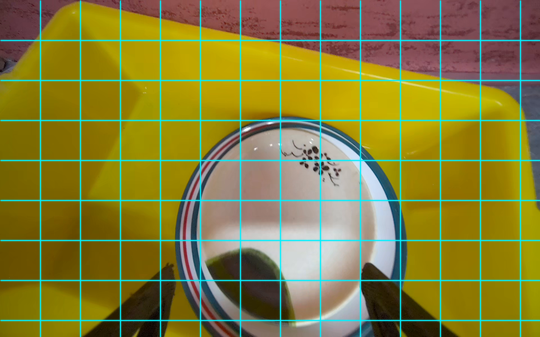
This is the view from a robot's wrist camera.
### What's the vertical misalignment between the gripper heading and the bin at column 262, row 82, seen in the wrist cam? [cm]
up by 7.5 centimetres

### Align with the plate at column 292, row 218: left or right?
right

